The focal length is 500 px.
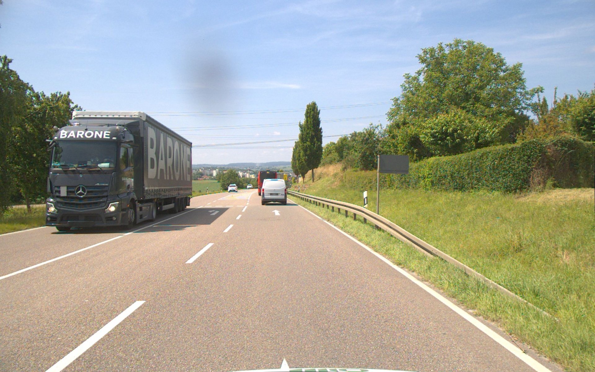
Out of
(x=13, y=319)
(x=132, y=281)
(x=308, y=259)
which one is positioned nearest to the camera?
(x=13, y=319)

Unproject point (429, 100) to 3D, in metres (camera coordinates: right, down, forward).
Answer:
(10.52, -6.49, 41.31)

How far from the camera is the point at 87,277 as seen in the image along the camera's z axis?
824cm

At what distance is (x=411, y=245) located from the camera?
10.9m

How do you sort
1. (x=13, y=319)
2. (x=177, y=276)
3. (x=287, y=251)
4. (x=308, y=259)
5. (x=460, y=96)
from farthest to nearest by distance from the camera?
(x=460, y=96) > (x=287, y=251) > (x=308, y=259) > (x=177, y=276) > (x=13, y=319)

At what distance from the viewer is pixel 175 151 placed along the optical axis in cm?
2572

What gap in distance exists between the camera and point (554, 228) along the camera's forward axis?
380 inches

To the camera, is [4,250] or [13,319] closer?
[13,319]

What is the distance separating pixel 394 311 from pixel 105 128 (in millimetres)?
14362

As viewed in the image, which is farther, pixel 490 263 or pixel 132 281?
pixel 490 263

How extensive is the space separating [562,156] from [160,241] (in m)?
12.9

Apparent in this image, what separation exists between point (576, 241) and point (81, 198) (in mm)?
14462

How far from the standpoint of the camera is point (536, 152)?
1564 centimetres

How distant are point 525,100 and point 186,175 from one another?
96.9 feet

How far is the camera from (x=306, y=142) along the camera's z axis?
67727 millimetres

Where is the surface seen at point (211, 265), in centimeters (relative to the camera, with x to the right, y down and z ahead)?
(-170, 148, 937)

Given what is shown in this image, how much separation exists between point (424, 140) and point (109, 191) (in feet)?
50.0

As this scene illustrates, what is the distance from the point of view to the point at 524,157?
51.8 ft

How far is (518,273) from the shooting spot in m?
7.64

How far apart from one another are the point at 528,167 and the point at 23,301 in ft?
46.9

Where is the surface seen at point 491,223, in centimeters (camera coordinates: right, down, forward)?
(455, 94, 1207)

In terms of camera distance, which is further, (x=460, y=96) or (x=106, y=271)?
(x=460, y=96)

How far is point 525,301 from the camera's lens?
5.85 m
